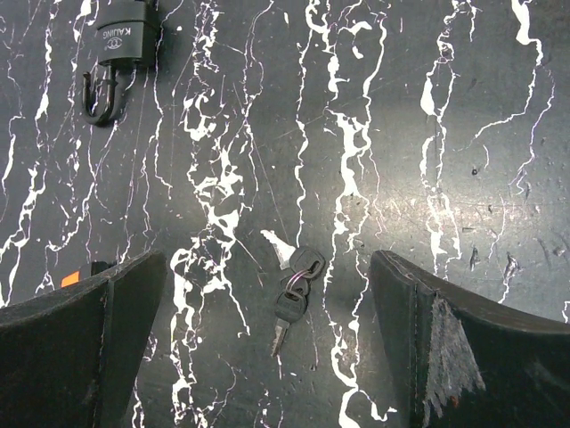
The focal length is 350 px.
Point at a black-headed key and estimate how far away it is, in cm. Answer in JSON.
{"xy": [307, 259], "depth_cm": 25.3}
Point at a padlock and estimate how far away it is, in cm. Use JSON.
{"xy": [127, 24], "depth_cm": 29.7}
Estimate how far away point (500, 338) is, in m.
0.06
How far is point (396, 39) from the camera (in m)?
0.26
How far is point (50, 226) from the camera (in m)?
0.34
